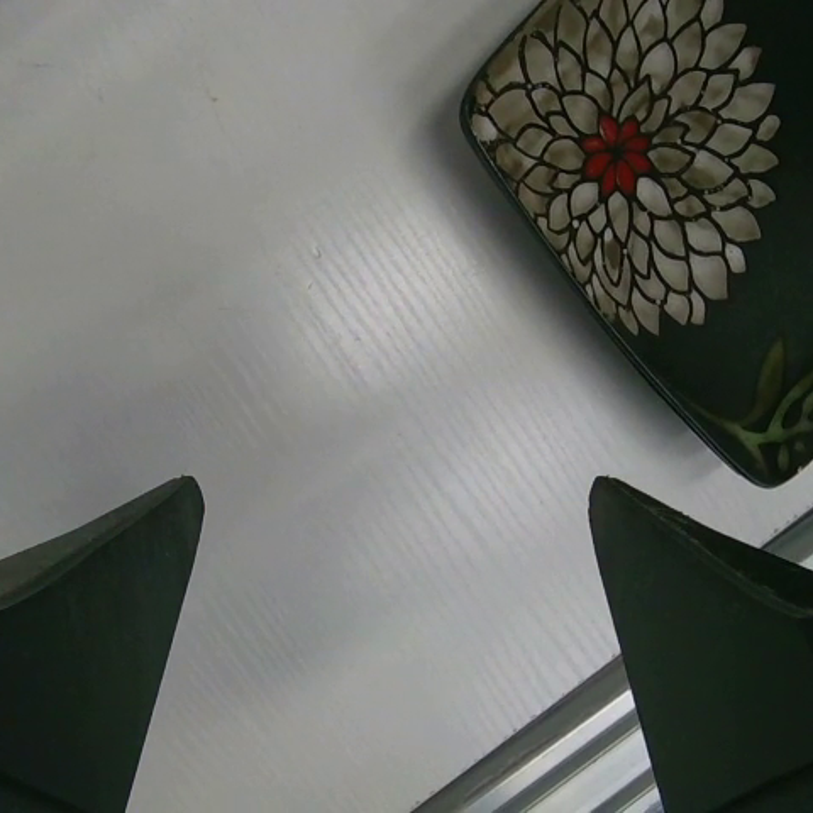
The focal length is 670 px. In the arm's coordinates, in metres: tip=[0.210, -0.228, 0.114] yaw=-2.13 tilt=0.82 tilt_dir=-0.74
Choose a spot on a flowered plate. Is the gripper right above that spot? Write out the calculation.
Flowered plate: at (722, 161)
Where the gripper would land: (344, 440)
Offset right in the image ≈ 0.145 m
Offset up in the image ≈ 0.106 m
Image right, in the arm's axes = (cos(yaw), sin(yaw)) = (cos(-2.13), sin(-2.13)) = (-0.531, -0.848)
Image up, in the arm's axes = (-sin(yaw), cos(yaw)) = (0.848, -0.531)
Move = offset right × image right + offset up × image up = 0.145 × (-0.531, -0.848) + 0.106 × (0.848, -0.531) = (0.013, -0.179) m
Goal = tip + move = (0.210, -0.228) + (0.013, -0.179) = (0.223, -0.407) m
Length of the move = √(0.013² + (-0.179)²) = 0.179 m
Lined up (within 0.02 m)? 0.179 ≥ 0.02, so no
